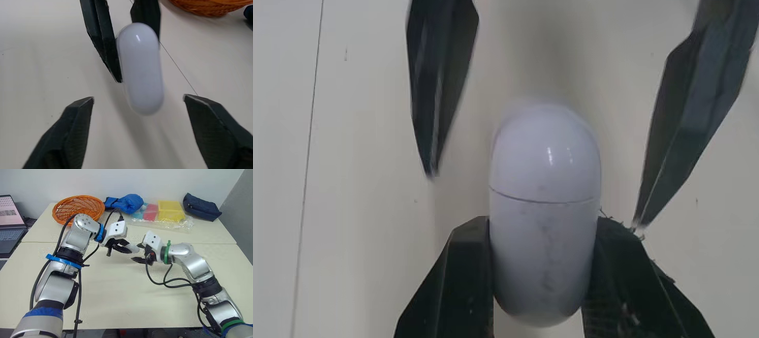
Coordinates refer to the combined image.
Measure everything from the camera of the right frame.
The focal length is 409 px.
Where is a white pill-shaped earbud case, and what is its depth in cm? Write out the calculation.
Location: (543, 219)
Endpoints: (540, 326), (547, 104)
Size in the image = sqrt((547 - 540)**2 + (326 - 104)**2) = 222 px
Physical size ~ 4.2 cm
Depth = focal length * physical size / size in the image = 409 * 4.2 / 222 = 7.7 cm
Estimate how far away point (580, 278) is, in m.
0.075
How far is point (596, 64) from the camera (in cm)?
24.1
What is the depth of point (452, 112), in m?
0.112
